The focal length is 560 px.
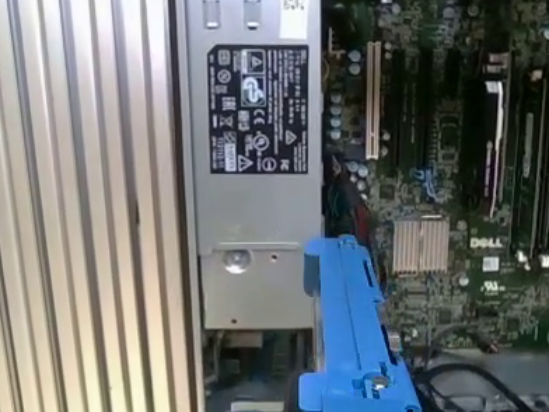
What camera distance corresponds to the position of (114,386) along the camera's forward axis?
0.520m

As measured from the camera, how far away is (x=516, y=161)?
432mm

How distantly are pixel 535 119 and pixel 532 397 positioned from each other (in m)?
0.251

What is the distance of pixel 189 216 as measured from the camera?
0.299m

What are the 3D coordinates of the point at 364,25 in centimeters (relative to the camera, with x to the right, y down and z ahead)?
(6.9, -13.6, 42.2)

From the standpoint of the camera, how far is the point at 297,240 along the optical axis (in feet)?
0.987

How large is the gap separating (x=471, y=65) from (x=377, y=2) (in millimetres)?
87

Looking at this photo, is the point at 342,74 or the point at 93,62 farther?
the point at 93,62

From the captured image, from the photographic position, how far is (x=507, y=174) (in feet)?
1.427

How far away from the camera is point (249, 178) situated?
29.5 cm

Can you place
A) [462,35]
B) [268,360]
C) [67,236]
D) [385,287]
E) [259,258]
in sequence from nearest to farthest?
[259,258], [268,360], [462,35], [385,287], [67,236]

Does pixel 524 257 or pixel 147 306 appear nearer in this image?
pixel 524 257

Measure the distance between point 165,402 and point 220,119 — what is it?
334 mm

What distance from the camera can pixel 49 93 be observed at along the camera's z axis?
481 millimetres

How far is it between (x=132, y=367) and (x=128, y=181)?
0.568ft

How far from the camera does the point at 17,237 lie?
1.650 feet

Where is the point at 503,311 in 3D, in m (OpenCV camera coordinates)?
(0.195, 0.090, 0.458)

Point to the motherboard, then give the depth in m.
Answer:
(535, 164), 0.430 m
